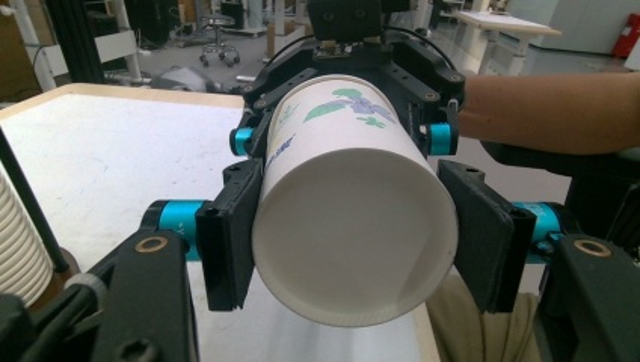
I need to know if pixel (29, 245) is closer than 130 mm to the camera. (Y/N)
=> N
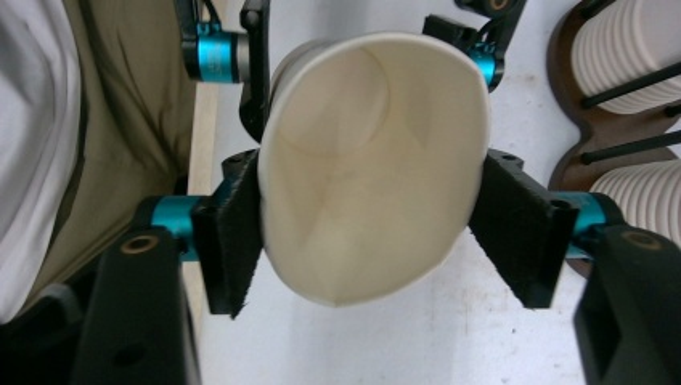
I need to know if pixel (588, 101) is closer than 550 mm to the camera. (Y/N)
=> Y
